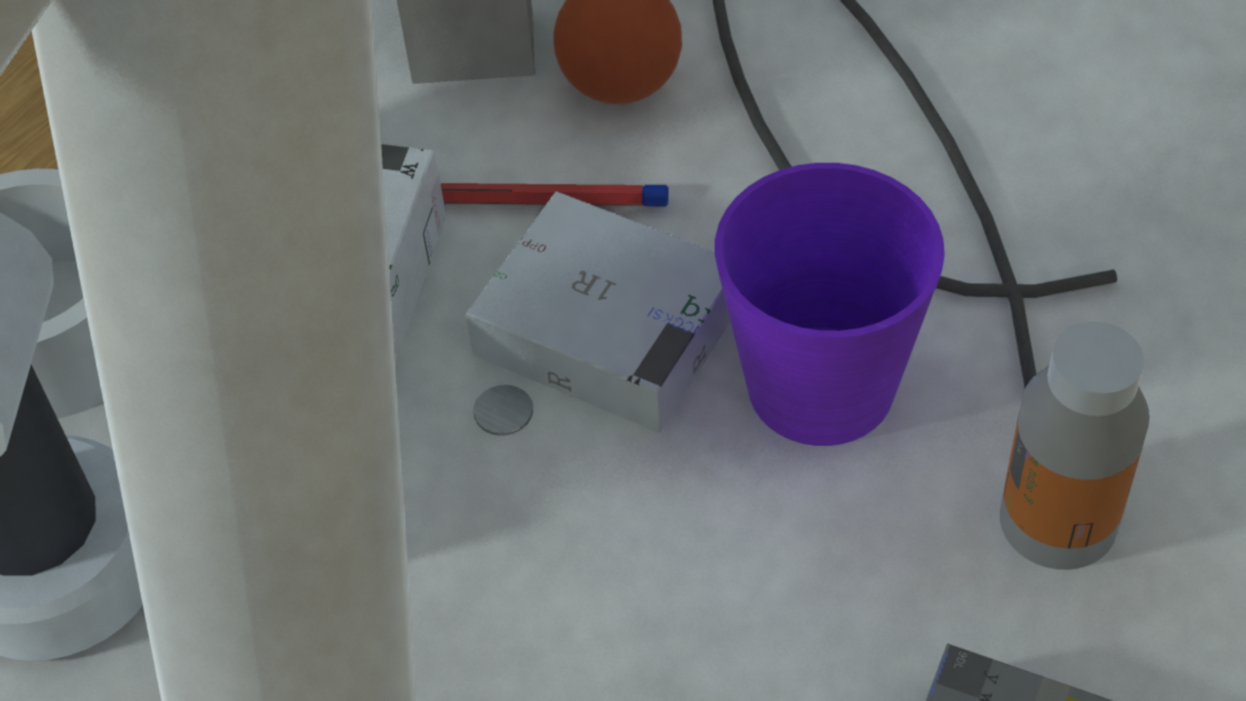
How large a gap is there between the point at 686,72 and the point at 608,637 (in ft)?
0.950

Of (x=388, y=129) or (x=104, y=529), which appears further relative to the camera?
(x=388, y=129)

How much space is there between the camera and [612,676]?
2.288 feet

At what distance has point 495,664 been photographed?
702mm

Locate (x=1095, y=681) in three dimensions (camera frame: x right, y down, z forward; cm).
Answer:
(16.7, 11.7, 68.7)

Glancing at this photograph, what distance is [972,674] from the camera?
662 millimetres

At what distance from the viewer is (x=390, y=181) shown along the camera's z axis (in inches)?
31.07

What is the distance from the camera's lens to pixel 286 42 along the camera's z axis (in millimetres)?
335

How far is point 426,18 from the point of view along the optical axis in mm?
852

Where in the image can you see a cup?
(826, 279)

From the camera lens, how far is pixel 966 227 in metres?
0.816

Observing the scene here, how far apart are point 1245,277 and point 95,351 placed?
536 mm

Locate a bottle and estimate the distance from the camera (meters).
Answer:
[1076, 448], 0.657 meters

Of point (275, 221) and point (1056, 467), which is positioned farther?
point (1056, 467)

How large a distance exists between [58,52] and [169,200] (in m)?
0.032

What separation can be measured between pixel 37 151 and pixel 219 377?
1525 mm

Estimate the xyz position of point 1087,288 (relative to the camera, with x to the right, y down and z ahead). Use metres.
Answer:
(0.190, -0.025, 0.794)

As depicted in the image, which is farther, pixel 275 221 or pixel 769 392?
pixel 769 392

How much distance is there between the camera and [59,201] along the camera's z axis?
0.798 meters
